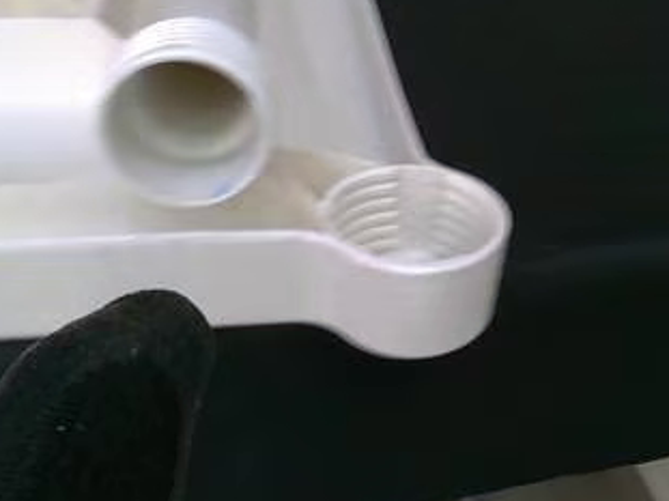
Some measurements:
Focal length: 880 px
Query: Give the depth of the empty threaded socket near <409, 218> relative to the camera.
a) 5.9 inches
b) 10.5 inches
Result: b) 10.5 inches
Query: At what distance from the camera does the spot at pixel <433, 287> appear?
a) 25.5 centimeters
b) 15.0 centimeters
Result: a) 25.5 centimeters
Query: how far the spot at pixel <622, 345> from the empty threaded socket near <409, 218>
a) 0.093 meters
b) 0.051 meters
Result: a) 0.093 meters
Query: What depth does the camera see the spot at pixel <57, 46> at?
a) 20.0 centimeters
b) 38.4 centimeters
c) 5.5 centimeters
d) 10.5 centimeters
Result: b) 38.4 centimeters
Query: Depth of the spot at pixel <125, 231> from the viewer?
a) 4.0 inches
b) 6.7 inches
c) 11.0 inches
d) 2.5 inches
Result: c) 11.0 inches
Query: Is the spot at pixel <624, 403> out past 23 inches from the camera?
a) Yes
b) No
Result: b) No
